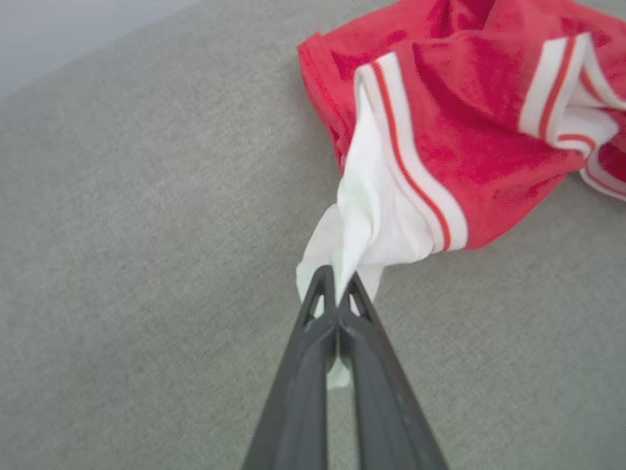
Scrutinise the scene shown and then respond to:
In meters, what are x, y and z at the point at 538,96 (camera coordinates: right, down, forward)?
(0.120, -0.074, 0.157)

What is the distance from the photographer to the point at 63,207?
0.226 m

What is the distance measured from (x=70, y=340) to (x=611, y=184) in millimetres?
361

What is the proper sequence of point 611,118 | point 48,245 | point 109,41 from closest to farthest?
1. point 611,118
2. point 48,245
3. point 109,41

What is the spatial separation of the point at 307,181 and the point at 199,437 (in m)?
0.163

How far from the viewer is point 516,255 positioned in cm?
20.0

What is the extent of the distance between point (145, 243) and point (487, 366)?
0.743ft

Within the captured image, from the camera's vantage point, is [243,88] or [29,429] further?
[243,88]

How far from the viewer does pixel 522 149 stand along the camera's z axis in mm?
175

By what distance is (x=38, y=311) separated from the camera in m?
0.204

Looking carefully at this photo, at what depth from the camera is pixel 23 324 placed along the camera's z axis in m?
0.203

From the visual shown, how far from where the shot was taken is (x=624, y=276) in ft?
0.651

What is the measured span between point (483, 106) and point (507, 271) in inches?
4.11

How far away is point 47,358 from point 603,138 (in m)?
0.357

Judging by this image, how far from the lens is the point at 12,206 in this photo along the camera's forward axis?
229 mm

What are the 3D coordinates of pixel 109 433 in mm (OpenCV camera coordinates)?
(-112, 110, 184)

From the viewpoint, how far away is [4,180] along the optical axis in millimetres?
238

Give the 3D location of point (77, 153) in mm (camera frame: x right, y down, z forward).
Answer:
(-170, -59, 239)

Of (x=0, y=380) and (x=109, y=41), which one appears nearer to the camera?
(x=0, y=380)

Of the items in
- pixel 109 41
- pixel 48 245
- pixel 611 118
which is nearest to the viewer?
pixel 611 118

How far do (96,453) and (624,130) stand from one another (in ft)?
1.192

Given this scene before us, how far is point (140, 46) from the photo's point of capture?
271mm
